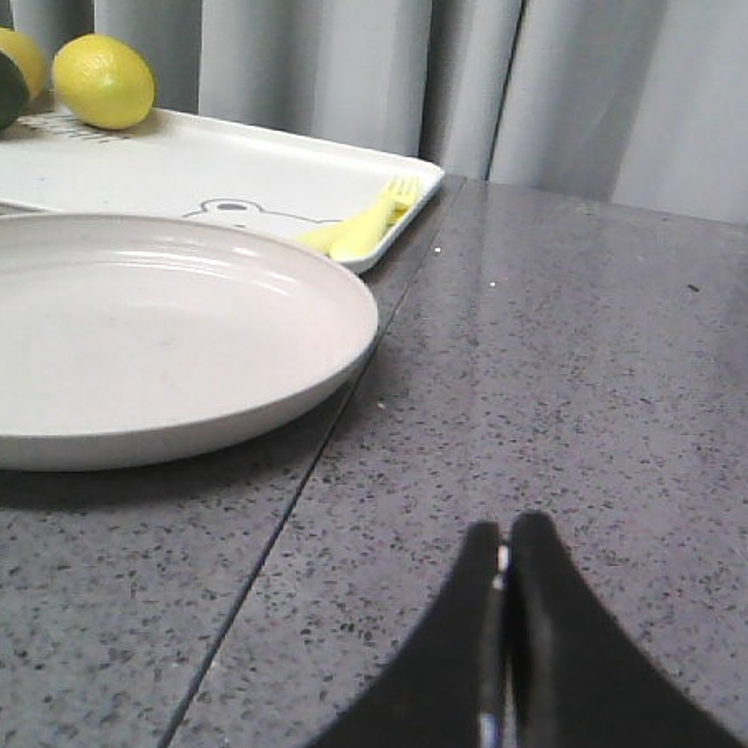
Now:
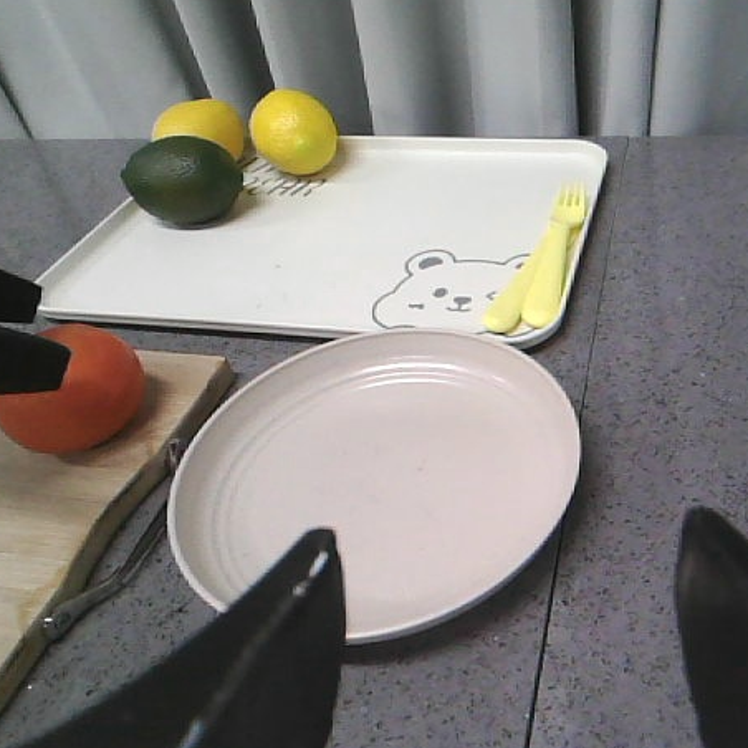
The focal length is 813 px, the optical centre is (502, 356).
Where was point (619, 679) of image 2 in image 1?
[382, 554]
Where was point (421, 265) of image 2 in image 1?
[220, 207]
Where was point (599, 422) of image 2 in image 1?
[401, 346]
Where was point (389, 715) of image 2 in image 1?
[35, 562]
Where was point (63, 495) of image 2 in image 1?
out of view
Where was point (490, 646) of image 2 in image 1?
[212, 508]
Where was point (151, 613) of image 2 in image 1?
out of view
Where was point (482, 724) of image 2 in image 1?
[175, 582]
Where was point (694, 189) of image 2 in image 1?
[526, 217]
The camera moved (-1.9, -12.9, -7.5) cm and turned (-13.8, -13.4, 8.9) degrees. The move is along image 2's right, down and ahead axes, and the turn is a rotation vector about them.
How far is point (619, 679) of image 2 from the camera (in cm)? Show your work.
In image 1: (382, 554)
Lens distortion: small
With the camera's turn undone = (382, 554) rotated by (13.8, 13.4, -8.9) degrees = (590, 355)
Parallax in y = 355 - 679 = -324 px
Pixels from centre = 355 - 356 = -1 px
Depth = (focal length * move down - pixels from centre * move ahead) / parallax = (813 * (-12.9) - (-1) * (-7.5)) / (-324) = (-10487.7 - 7.5) / (-324) = -10495.2 / (-324) = 32.4 cm
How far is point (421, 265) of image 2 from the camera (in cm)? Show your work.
In image 1: (220, 207)
Lens distortion: small
With the camera's turn undone = (220, 207) rotated by (13.8, 13.4, -8.9) degrees = (374, 39)
Parallax in y = 39 - 265 = -226 px
Pixels from centre = 39 - 356 = -317 px
Depth = (focal length * move down - pixels from centre * move ahead) / parallax = (813 * (-12.9) - (-317) * (-7.5)) / (-226) = (-10487.7 - 2377.5) / (-226) = -12865.2 / (-226) = 56.9 cm
